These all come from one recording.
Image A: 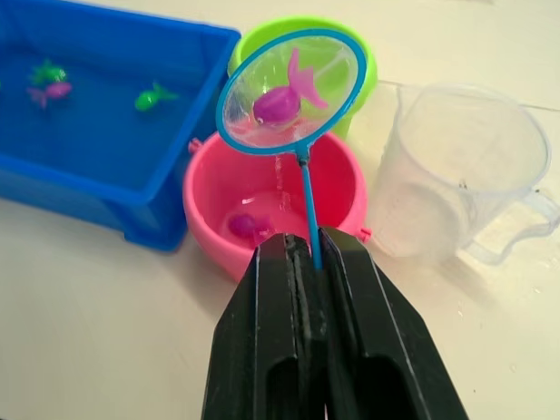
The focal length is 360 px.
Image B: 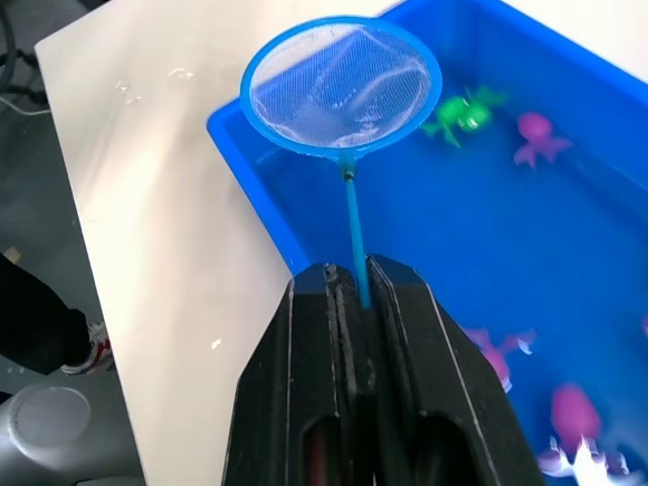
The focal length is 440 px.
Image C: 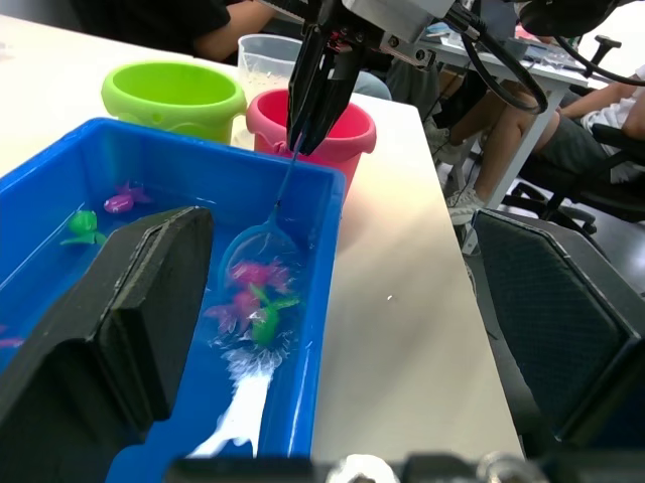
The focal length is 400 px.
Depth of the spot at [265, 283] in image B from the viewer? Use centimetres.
around 28.1 centimetres
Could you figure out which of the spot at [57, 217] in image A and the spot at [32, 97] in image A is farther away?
the spot at [32, 97] in image A
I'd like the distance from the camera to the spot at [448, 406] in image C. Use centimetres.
around 23.9 centimetres
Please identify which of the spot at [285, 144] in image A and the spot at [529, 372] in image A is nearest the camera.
the spot at [285, 144] in image A
